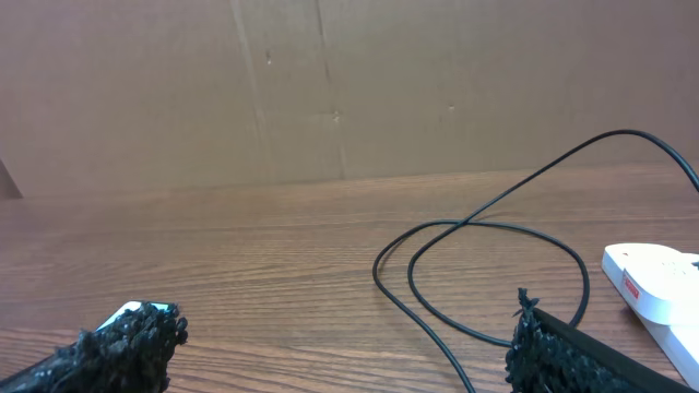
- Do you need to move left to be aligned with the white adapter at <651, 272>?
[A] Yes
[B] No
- [B]
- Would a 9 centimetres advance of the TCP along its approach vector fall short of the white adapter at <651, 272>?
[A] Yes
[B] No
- [A]
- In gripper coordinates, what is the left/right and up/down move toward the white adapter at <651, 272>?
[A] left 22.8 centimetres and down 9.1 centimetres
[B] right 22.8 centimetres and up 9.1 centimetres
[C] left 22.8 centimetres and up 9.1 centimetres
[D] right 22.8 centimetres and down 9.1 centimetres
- [D]
